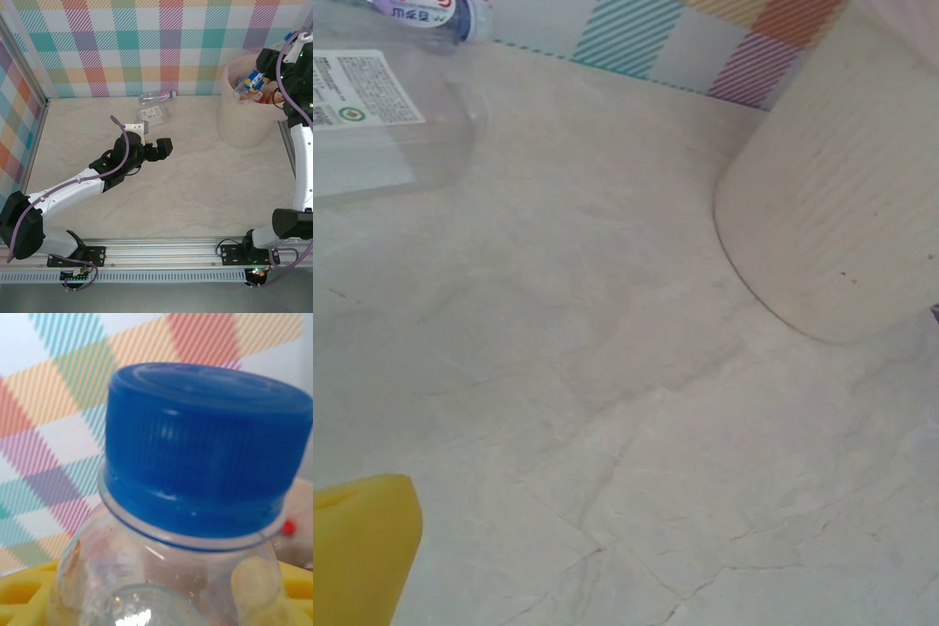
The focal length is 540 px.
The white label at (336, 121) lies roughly 29.7 centimeters from the fingertips.
